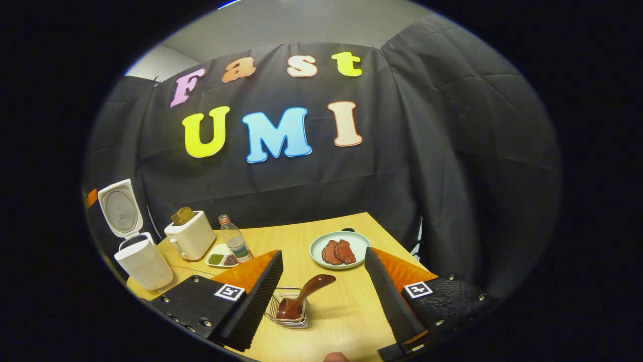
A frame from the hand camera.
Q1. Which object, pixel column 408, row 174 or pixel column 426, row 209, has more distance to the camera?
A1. pixel column 408, row 174

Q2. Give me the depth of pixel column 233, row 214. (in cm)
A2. about 82.8 cm

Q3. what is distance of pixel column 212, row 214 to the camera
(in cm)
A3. about 80.2 cm

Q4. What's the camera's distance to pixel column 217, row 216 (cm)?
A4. about 80.9 cm

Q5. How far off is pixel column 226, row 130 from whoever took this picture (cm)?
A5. about 75.0 cm

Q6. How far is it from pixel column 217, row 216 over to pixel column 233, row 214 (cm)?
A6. about 11.8 cm

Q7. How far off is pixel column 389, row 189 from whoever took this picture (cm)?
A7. about 88.8 cm

